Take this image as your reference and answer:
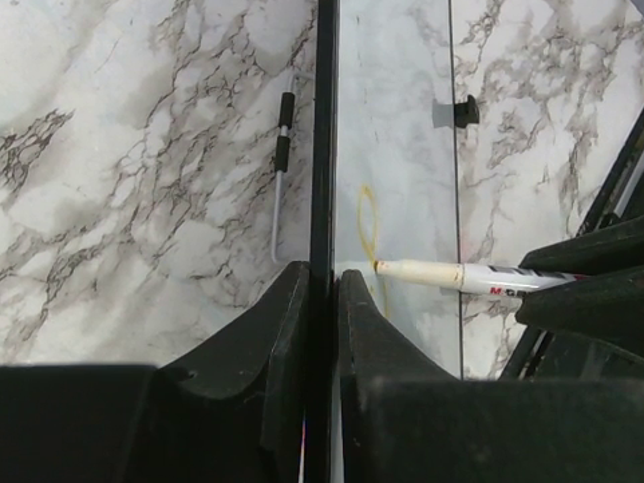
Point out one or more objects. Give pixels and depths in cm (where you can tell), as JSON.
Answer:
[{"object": "thin metal rod", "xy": [279, 177], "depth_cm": 39.2}, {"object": "marker", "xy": [461, 276], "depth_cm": 17.7}, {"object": "yellow stroke", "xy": [367, 224]}]

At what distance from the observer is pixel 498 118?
48.7 cm

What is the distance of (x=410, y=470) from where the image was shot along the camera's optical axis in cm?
3.3

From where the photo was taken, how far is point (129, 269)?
0.345 m

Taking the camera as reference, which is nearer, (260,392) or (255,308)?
(260,392)

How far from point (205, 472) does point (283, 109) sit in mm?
367

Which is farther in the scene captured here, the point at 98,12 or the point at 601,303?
the point at 98,12

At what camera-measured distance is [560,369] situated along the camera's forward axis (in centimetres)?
46.7

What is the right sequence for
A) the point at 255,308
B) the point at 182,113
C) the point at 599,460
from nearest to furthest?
the point at 599,460 < the point at 255,308 < the point at 182,113

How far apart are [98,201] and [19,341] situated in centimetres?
9.5

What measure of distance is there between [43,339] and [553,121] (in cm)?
48.0

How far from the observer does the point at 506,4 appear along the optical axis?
516 millimetres

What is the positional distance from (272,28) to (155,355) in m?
0.260

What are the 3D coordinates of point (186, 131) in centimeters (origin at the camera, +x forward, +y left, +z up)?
(37.3, 9.6, 7.8)

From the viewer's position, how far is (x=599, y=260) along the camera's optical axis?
168 mm

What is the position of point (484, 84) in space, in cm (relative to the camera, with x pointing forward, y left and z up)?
(48.7, -15.5, 14.9)

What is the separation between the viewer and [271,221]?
0.387 meters

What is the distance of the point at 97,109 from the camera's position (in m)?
0.352
